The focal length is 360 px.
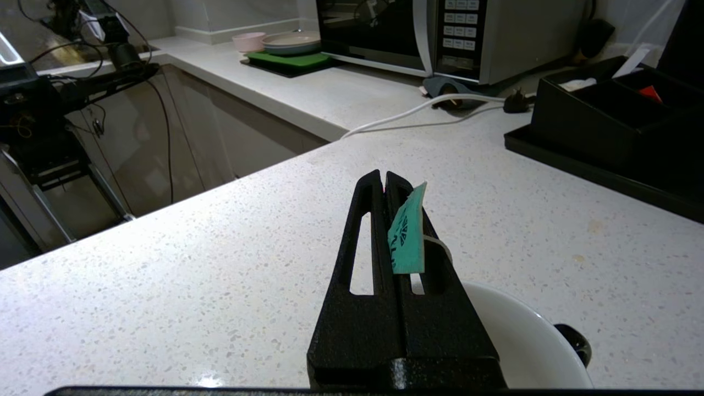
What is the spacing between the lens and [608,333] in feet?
0.804

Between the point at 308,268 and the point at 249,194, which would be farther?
the point at 249,194

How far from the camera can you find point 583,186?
1.281 ft

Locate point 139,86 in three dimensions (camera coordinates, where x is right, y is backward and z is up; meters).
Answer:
(-0.781, -1.300, 0.437)

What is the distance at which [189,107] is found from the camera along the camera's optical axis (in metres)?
1.423

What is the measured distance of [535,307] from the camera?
0.267 meters

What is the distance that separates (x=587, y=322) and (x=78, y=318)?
15.51 inches

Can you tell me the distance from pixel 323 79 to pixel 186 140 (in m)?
0.925

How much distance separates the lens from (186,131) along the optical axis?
148.3 cm

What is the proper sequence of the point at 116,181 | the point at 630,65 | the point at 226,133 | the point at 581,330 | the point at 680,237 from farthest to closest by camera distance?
the point at 116,181 → the point at 226,133 → the point at 630,65 → the point at 680,237 → the point at 581,330

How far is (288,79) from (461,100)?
0.458m

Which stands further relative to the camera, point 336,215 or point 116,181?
point 116,181

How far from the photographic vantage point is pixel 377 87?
74.6cm

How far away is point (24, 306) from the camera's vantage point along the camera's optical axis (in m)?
0.304

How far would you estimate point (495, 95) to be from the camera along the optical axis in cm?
63.7

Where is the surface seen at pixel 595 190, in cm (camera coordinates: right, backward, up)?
(26.2, -38.3, 1.7)

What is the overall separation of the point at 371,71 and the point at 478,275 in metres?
0.670
